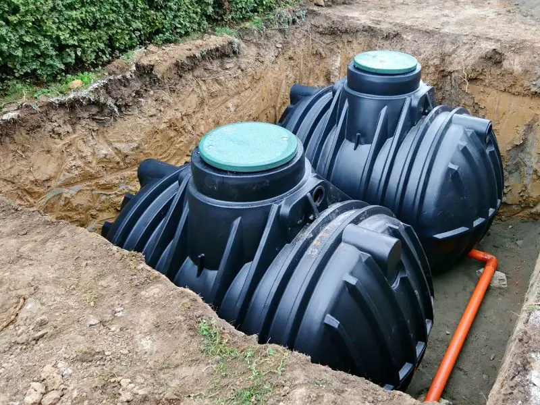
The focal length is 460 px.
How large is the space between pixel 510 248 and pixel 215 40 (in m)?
4.02

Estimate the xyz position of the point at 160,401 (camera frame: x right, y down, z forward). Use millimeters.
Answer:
(-423, 768, 1777)

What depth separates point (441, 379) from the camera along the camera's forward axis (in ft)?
11.1

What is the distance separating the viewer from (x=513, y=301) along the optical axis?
14.7 ft

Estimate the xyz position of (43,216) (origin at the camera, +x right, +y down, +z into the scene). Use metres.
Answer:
(-1.42, 0.09, 2.90)

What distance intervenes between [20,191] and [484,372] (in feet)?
13.6

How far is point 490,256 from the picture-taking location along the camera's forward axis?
15.2 ft

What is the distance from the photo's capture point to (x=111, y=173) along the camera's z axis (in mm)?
4414

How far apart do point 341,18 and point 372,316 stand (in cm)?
463

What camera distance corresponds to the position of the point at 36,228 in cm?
277

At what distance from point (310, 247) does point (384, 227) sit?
1.89 ft

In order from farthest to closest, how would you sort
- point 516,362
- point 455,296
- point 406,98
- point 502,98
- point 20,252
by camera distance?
point 502,98 → point 455,296 → point 406,98 → point 20,252 → point 516,362

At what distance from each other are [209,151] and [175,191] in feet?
2.54

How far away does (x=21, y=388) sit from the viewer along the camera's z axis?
181 cm

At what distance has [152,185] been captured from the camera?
3320 mm

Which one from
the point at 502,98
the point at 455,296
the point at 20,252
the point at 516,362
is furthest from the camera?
the point at 502,98

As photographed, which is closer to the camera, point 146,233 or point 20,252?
point 20,252

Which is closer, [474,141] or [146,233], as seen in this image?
[146,233]

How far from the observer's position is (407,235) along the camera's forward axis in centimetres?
302

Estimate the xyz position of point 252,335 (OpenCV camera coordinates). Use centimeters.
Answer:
(-8, 61, 211)

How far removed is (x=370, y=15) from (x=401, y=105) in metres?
2.94

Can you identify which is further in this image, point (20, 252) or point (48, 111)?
point (48, 111)

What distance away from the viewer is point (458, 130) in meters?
3.90
